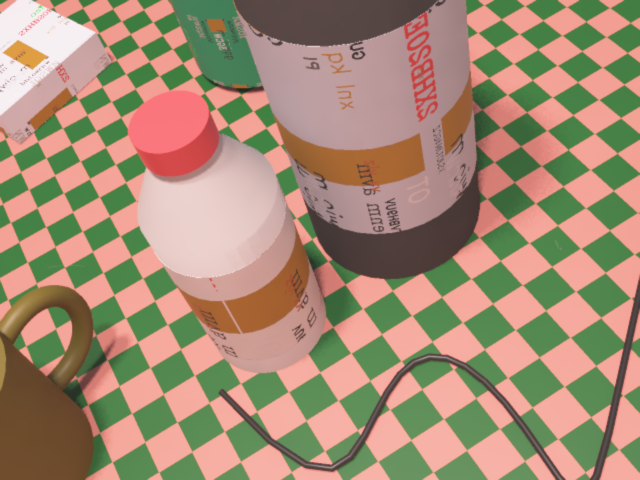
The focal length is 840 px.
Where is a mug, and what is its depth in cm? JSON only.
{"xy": [38, 402], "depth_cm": 35.0}
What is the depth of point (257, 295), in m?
0.346
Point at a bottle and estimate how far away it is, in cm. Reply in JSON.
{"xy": [225, 235], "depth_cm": 31.5}
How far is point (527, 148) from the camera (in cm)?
44.5
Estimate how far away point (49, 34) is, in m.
0.538
